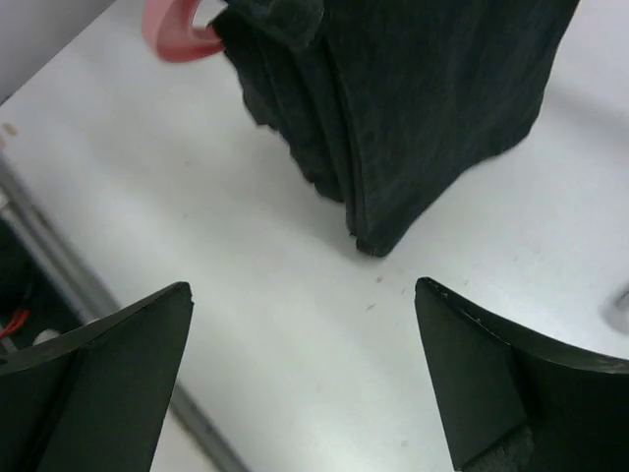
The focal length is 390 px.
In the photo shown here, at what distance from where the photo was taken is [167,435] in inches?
14.26

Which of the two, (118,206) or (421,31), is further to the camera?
(118,206)

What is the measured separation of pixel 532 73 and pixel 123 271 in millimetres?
425

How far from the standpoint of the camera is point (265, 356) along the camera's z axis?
367 mm

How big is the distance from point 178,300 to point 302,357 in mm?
246

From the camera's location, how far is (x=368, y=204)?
28.0cm

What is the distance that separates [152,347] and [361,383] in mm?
267

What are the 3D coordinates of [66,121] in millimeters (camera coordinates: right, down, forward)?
(-318, -149, 489)

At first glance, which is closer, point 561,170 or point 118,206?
point 561,170

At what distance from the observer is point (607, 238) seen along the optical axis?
0.343 metres

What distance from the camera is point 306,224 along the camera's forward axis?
0.396m

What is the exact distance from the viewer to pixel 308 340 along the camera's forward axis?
36.4 centimetres

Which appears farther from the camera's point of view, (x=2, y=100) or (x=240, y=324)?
(x=2, y=100)

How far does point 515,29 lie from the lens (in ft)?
0.777

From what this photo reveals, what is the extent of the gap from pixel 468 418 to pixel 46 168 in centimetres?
54.5

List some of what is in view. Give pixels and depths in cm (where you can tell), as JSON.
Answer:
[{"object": "hanger", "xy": [172, 40]}, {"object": "trousers", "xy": [414, 108], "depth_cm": 22.9}]

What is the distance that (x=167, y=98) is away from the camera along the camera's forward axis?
0.471 metres

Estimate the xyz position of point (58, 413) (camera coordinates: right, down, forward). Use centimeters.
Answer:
(-4.9, 3.3, 7.3)
